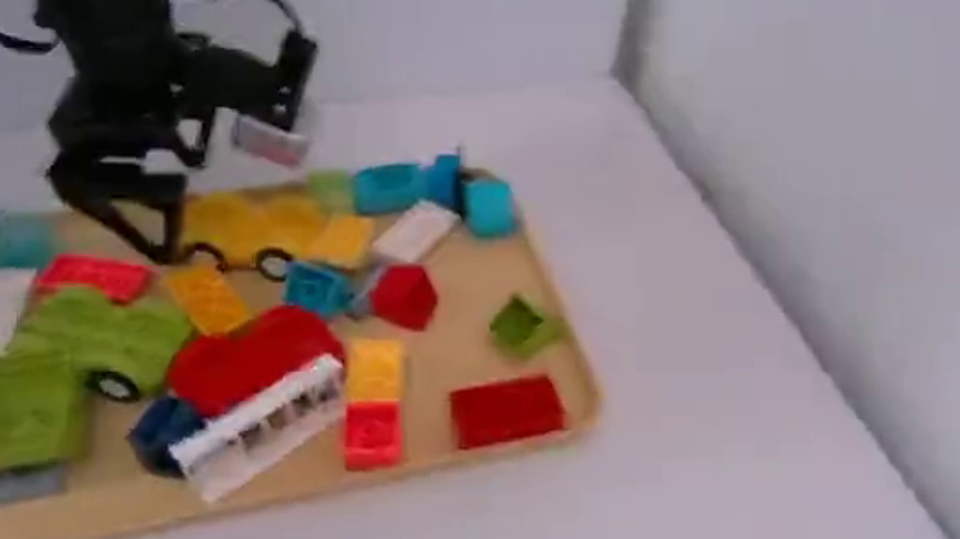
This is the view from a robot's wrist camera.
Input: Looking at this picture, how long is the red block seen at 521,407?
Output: 6.3 centimeters
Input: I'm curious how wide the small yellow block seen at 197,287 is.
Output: 3.2 centimeters
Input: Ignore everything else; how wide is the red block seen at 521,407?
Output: 3.5 centimeters
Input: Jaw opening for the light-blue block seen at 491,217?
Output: 3.7 centimeters
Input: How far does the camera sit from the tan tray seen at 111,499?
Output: 38.4 centimeters
